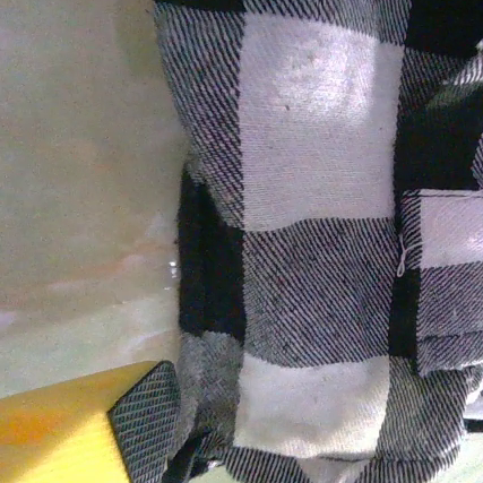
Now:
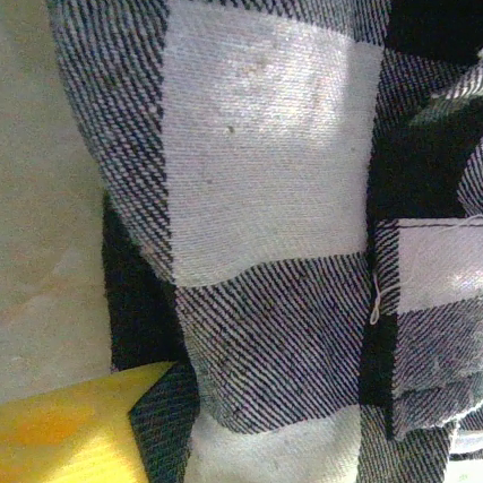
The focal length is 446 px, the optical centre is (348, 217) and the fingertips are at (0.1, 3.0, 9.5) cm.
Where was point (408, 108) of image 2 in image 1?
[426, 96]
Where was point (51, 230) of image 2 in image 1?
[145, 200]
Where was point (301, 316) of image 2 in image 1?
[339, 268]
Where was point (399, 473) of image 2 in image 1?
[423, 411]
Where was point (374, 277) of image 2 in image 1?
[400, 238]
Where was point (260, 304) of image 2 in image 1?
[306, 254]
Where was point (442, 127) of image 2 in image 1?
[455, 110]
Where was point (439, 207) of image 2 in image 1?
[455, 180]
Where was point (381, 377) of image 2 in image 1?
[407, 322]
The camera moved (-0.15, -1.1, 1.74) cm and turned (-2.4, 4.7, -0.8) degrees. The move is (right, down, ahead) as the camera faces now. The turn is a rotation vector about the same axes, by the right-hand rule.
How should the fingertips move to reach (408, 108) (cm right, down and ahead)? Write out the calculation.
In image 1: (426, 96)
Lens distortion: small
Without the rotation = (426, 96) rotated by (2.4, -4.7, 0.8) degrees = (391, 78)
Shift in y = 78 - 108 = -30 px
Pixels from centre = 78 - 217 = -139 px
Depth = (focal length × move down - pixels from centre × move ahead) / shift = (446 × (-1.1) - (-139) × 1.74) / (-30) = (-490.6 - (-241.86)) / (-30) = -248.74 / (-30) = 8.3 cm
Right of the camera = (x - centre x) × depth / focal length = (408 - 348) × 8.3 / 446 = 1.1 cm
Down from the camera = (y - centre y) × depth / focal length = (108 - 217) × 8.3 / 446 = -2.0 cm
Offset = (right, down, depth) - fingertips = (1.1, -2.0, 8.3) - (0.1, 3.0, 9.5) = (1.0, -5.0, -1.2) cm
Between the fingers? no
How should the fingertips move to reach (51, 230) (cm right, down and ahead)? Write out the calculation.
In image 1: (145, 200)
Lens distortion: small
Without the rotation = (145, 200) rotated by (2.4, -4.7, 0.8) degrees = (99, 177)
Shift in y = 177 - 230 = -53 px
Pixels from centre = 177 - 217 = -40 px
Depth = (focal length × move down - pixels from centre × move ahead) / shift = (446 × (-1.1) - (-40) × 1.74) / (-53) = (-490.6 - (-69.6)) / (-53) = -421 / (-53) = 7.9 cm
Right of the camera = (x - centre x) × depth / focal length = (51 - 348) × 7.9 / 446 = -5.3 cm
Down from the camera = (y - centre y) × depth / focal length = (230 - 217) × 7.9 / 446 = 0.2 cm
Offset = (right, down, depth) - fingertips = (-5.3, 0.2, 7.9) - (0.1, 3.0, 9.5) = (-5.4, -2.8, -1.6) cm
Between the fingers? no
